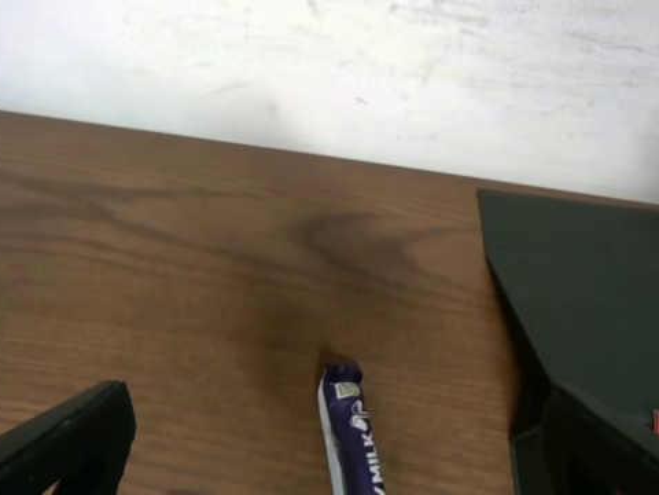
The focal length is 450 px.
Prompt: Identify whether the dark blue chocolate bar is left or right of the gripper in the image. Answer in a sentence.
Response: With the gripper as reference, the dark blue chocolate bar sits to the right.

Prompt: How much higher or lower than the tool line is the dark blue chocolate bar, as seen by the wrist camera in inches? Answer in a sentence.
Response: The vertical component of the dark blue chocolate bar's offset from the gripper axis, in the wrist image, is 6.8in down.

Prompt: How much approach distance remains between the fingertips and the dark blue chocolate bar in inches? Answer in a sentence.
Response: Measured along the approach axis, the fingertips are short of the dark blue chocolate bar by 5.4in.

